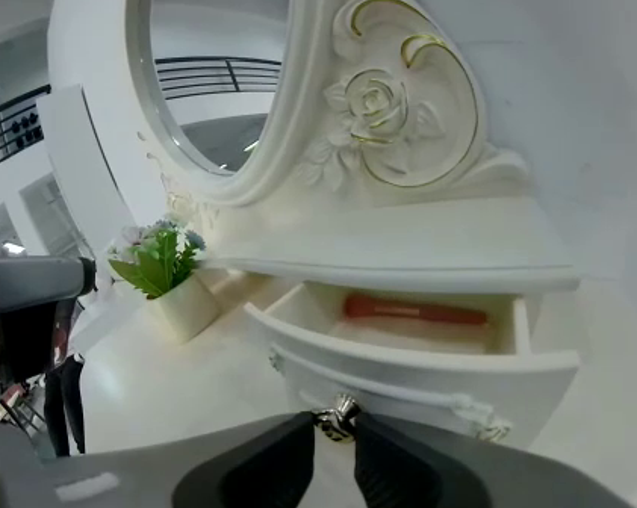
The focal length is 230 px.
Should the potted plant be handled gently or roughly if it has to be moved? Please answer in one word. Gently
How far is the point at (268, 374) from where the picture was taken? 204 mm
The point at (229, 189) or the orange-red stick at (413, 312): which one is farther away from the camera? The point at (229, 189)
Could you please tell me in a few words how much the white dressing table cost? Can't tell from the photo.
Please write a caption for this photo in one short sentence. A robot gripper reaches toward the knob of an open drawer on an ornate white vanity.
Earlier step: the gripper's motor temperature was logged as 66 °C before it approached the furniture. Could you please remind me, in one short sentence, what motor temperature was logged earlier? The motor temperature was logged as 66 °C.
